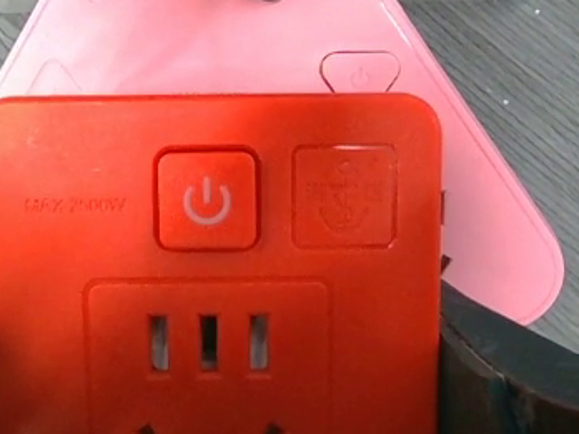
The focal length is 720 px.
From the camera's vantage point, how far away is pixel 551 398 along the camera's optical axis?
7.1 centimetres

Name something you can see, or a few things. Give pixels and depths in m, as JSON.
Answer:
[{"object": "red socket adapter", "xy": [205, 323], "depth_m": 0.093}]

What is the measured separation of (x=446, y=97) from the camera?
14.7 centimetres

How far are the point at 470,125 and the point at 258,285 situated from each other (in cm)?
7.6

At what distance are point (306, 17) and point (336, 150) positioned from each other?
0.061 metres

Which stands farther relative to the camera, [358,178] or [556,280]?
[556,280]

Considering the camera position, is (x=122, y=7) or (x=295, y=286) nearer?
(x=295, y=286)

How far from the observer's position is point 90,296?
91mm

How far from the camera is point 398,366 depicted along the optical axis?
0.095 m

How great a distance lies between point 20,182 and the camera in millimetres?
90

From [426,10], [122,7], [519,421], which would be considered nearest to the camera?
[519,421]

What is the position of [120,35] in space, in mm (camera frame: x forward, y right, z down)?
(144, -35, -37)

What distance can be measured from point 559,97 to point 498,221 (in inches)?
2.34

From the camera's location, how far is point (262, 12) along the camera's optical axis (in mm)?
144

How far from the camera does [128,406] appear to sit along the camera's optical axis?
0.303 ft

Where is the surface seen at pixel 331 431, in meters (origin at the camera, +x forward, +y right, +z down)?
(0.094, 0.005, 0.027)

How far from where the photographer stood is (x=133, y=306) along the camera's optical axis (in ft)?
0.299
